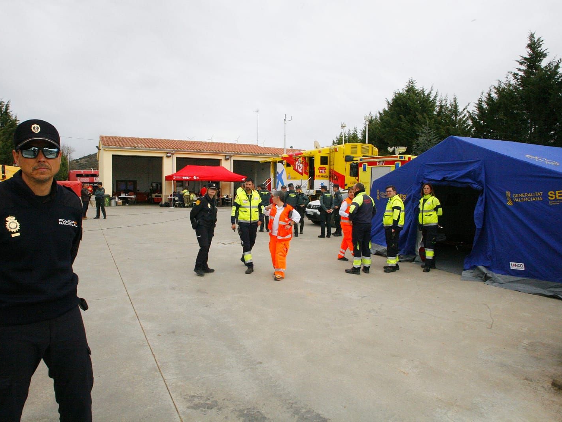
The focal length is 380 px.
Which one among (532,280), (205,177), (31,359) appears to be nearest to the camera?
(31,359)

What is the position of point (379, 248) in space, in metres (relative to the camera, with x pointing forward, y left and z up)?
(9.97, -2.55, -0.97)

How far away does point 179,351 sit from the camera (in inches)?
158

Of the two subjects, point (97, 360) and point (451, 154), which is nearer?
point (97, 360)

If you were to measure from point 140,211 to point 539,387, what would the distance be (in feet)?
73.3

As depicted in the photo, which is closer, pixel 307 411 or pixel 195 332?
pixel 307 411

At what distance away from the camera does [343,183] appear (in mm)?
15405

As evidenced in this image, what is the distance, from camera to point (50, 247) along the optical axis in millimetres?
1989

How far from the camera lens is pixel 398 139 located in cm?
2587

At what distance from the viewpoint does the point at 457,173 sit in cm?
805

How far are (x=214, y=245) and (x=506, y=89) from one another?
13780 millimetres

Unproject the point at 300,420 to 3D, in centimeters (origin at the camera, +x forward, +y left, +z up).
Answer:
(291, -14, -159)

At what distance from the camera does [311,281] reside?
713cm

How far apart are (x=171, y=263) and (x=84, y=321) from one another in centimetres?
361

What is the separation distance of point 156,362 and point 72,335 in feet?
6.23

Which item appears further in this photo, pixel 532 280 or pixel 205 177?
pixel 205 177

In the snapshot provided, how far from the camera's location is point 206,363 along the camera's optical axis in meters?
3.78

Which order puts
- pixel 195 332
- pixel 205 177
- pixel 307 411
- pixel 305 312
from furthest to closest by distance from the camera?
pixel 205 177, pixel 305 312, pixel 195 332, pixel 307 411

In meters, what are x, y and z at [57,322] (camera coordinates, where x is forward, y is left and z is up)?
(2.00, 1.20, -0.59)

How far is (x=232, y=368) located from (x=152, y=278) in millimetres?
3856

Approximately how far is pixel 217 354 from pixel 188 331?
0.76 metres

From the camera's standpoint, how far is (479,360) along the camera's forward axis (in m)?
4.09

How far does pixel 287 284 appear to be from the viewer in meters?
6.86
